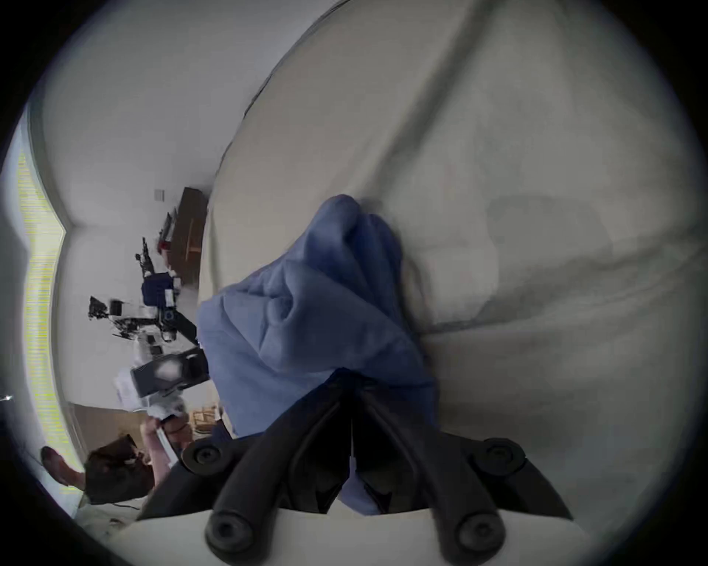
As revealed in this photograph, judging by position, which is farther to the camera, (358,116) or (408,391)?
(358,116)

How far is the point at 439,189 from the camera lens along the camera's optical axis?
8.3cm

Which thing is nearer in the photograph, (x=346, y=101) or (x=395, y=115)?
(x=395, y=115)

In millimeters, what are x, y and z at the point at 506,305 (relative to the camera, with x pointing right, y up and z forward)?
(58, -8, 66)

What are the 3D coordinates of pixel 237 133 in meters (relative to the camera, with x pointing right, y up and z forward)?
(-0.604, 0.778, 0.798)

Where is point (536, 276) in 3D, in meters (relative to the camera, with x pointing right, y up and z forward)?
(0.065, 0.002, 0.056)

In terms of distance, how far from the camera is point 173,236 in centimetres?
116.9

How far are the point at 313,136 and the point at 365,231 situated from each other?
14.1cm

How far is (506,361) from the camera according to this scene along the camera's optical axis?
64mm

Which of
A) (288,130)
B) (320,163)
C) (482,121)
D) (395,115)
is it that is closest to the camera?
(482,121)

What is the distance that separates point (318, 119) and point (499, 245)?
0.687ft

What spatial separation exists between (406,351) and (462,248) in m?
0.05

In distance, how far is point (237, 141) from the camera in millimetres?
681

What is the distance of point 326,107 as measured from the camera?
0.541 feet

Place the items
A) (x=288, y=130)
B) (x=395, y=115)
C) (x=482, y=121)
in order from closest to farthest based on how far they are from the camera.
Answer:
(x=482, y=121) < (x=395, y=115) < (x=288, y=130)

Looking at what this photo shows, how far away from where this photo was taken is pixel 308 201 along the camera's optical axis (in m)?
0.16

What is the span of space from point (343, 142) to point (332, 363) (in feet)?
0.50

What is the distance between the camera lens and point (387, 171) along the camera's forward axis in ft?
0.34

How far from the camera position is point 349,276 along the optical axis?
0.345ft

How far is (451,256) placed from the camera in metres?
0.08

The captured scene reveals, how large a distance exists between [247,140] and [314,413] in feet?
2.20

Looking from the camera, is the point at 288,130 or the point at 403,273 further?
the point at 288,130

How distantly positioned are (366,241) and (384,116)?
0.295 feet
